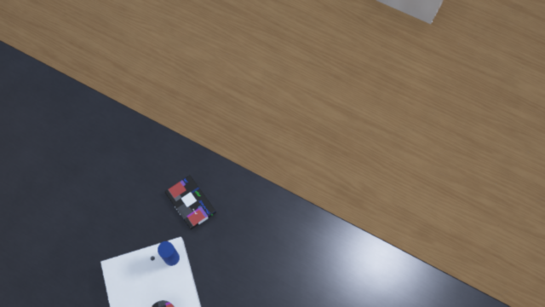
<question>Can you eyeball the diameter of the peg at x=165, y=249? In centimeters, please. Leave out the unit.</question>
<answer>2</answer>
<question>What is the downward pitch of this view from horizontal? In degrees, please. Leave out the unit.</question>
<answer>67</answer>
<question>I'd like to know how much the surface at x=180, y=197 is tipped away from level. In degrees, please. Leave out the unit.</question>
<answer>0</answer>
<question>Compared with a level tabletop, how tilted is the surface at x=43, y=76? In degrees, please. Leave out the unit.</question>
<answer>0</answer>
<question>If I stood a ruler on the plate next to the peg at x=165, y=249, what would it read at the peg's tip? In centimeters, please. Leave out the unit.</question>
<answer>4</answer>
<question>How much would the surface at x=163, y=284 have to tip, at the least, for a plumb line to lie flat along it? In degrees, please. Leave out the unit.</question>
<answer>90</answer>
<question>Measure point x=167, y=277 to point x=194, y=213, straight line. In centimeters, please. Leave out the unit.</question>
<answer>9</answer>
